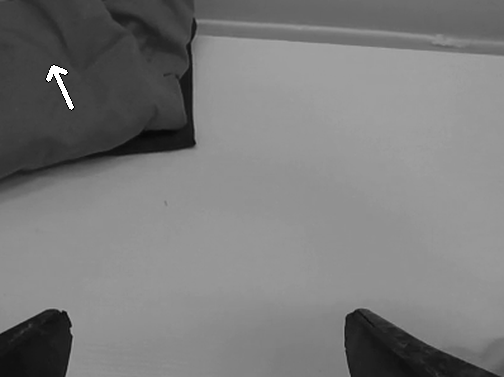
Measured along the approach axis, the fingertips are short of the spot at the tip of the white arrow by 34.9cm.
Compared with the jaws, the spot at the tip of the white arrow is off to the left.
